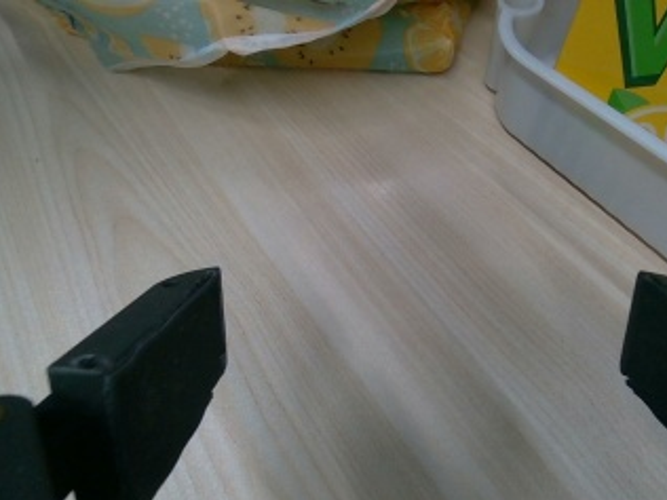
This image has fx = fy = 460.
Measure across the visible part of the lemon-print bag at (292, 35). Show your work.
Physical size ≈ 15.7 cm
Edge pixels: (79, 35), (459, 35)
Size in the image = 459 - 79 = 380 px
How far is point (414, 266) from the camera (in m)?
0.155
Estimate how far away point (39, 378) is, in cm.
14.2
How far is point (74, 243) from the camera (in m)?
0.166
